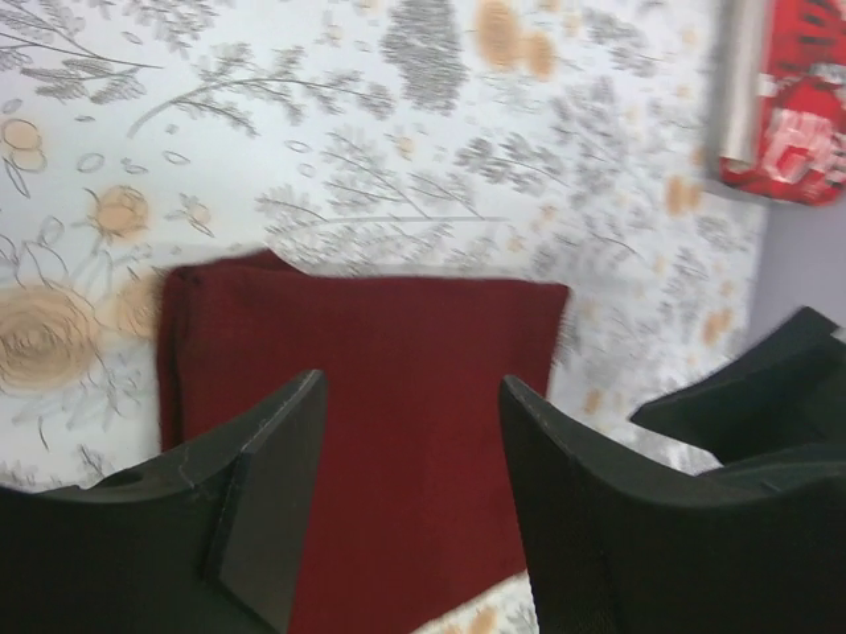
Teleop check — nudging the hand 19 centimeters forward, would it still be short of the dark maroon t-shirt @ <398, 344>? No.
